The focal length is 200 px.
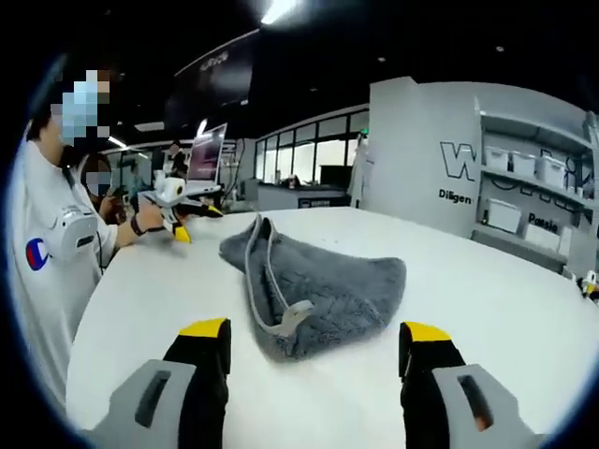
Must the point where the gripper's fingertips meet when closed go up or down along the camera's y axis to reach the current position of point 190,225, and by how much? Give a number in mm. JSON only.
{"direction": "up", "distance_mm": 86}

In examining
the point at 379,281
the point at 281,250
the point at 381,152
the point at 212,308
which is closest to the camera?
the point at 212,308

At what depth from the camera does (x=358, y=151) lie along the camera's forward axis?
8.354ft

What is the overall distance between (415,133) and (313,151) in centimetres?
281.4

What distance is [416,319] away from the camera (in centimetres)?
24.0

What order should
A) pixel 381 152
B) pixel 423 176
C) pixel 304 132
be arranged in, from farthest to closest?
pixel 304 132 → pixel 381 152 → pixel 423 176

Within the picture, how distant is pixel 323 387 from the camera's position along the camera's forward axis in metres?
0.144

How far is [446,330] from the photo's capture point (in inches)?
8.13

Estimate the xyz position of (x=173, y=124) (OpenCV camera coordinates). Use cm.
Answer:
(-66.2, -52.5, 66.3)

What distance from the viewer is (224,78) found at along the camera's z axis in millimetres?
512

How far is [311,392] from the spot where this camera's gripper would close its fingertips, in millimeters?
91

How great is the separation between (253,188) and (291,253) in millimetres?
5264

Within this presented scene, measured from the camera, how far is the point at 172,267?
13.20 inches

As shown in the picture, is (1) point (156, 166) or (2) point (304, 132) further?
(2) point (304, 132)

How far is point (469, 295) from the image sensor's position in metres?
0.284

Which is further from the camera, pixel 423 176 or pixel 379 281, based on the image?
pixel 423 176

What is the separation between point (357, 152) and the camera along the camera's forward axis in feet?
8.376

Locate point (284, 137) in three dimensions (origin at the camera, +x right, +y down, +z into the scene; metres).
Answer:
(-0.763, -2.770, 5.170)

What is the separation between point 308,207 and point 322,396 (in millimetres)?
2437

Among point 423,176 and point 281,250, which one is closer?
point 281,250

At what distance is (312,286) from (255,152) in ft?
20.688

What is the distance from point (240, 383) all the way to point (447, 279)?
0.431 metres

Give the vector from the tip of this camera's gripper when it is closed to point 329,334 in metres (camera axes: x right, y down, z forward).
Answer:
(0.009, 0.054, 0.066)

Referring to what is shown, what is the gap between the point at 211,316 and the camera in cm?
22.5

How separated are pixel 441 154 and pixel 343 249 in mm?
2392

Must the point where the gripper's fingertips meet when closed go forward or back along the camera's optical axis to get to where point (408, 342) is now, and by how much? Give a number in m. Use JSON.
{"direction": "back", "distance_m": 0.048}

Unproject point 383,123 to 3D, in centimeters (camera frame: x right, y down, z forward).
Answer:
(104.2, -161.5, 240.3)
